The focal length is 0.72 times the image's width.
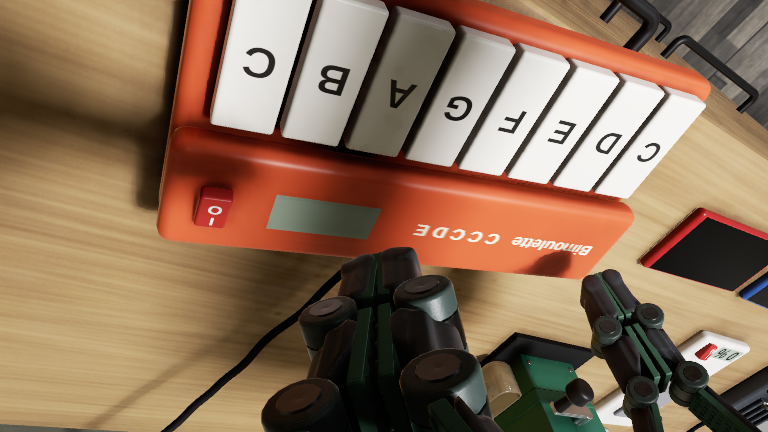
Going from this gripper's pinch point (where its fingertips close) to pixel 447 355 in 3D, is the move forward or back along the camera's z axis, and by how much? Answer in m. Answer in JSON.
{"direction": "back", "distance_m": 0.059}

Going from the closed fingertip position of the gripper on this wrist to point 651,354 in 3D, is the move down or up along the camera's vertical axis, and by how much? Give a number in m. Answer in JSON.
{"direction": "down", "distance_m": 0.049}

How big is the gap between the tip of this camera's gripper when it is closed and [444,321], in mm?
31

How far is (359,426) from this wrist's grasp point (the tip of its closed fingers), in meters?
0.056

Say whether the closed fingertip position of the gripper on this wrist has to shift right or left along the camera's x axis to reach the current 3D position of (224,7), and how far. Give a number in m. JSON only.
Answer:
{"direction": "left", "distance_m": 0.069}

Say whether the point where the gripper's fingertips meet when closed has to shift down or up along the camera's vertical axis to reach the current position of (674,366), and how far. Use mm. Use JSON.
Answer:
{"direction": "down", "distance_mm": 55}

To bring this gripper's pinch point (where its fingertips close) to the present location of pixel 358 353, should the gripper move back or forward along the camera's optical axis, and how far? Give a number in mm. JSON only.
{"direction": "back", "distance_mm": 46}

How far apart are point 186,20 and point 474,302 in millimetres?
330

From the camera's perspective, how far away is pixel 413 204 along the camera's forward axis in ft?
1.042

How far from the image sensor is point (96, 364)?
1.410ft

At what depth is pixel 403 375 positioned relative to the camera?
107mm

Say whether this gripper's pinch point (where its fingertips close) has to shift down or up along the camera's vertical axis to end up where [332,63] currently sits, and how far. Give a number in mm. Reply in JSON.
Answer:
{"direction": "up", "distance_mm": 97}

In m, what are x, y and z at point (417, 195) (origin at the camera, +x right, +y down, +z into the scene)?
(0.019, -0.012, 0.313)

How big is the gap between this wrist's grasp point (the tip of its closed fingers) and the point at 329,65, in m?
0.131

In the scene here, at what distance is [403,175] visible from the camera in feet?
1.007

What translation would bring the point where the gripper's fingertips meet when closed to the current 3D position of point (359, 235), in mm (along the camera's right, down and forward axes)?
(-15, -17, 157)

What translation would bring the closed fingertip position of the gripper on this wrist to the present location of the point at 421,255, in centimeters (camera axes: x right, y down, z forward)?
(2.3, -0.3, 18.3)

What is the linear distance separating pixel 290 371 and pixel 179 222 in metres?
0.248

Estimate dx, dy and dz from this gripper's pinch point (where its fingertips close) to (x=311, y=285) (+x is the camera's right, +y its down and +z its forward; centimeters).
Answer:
(-5.5, 2.4, 25.1)

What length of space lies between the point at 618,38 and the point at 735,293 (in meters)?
0.289
